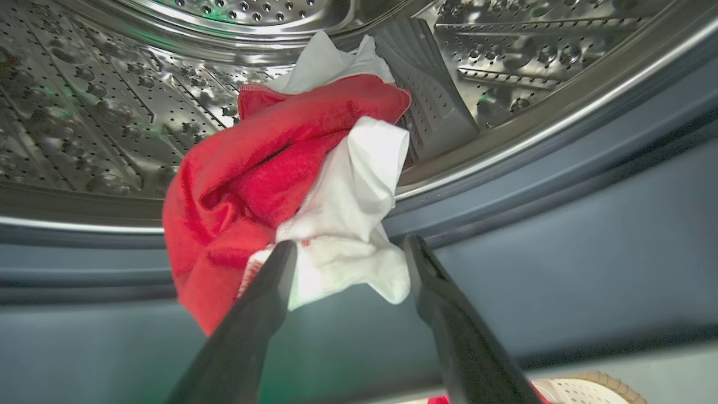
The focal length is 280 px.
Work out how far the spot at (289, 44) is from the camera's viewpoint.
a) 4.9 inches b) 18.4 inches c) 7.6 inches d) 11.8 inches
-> d
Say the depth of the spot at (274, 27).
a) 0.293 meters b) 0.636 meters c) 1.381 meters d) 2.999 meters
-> a
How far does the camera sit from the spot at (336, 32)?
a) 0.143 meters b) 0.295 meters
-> b
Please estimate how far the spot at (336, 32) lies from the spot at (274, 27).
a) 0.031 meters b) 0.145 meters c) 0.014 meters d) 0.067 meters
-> d
